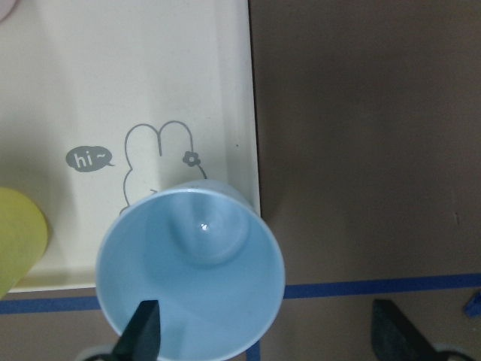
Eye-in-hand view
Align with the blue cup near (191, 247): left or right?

Hmm, left.

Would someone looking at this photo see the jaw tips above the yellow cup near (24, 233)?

No.

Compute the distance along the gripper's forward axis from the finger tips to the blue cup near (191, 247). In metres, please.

Estimated 0.054 m.

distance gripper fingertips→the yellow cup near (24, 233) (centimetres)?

Close to 14.4 cm.

